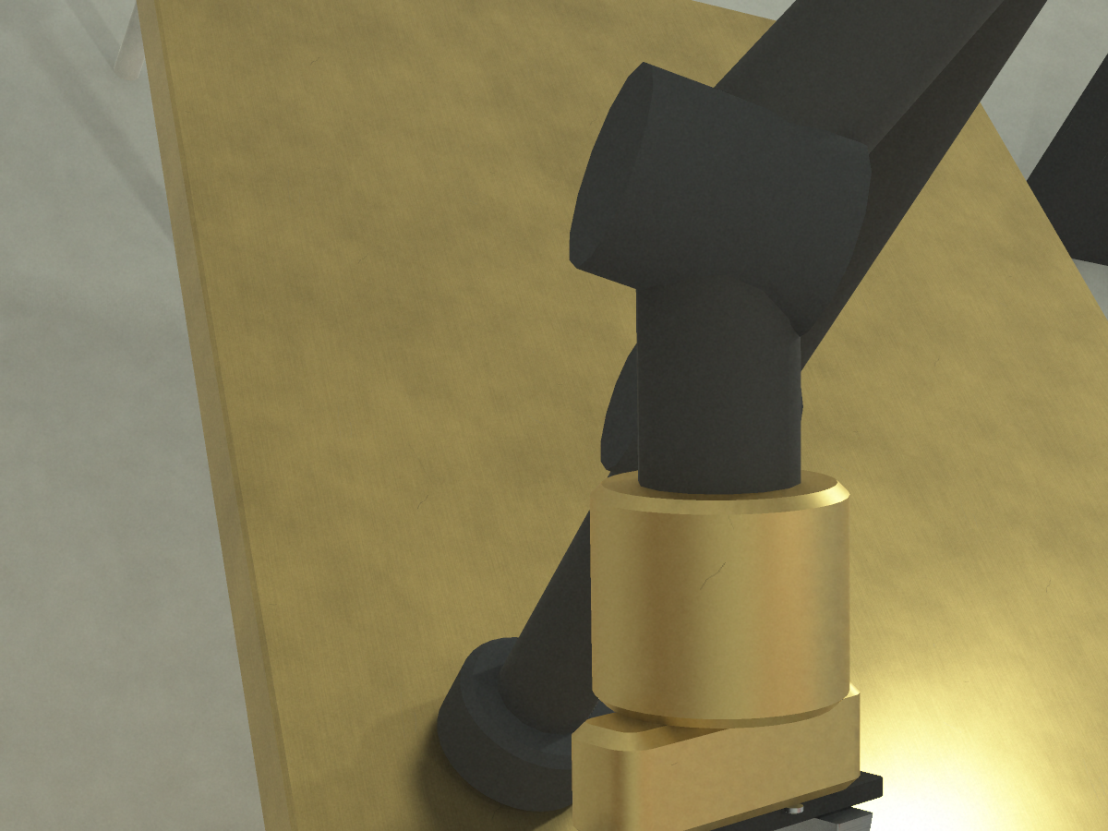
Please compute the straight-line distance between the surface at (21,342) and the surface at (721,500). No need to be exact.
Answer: 164 cm
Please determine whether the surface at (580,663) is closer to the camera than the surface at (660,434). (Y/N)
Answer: N
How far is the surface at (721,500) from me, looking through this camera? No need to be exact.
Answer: 55 cm
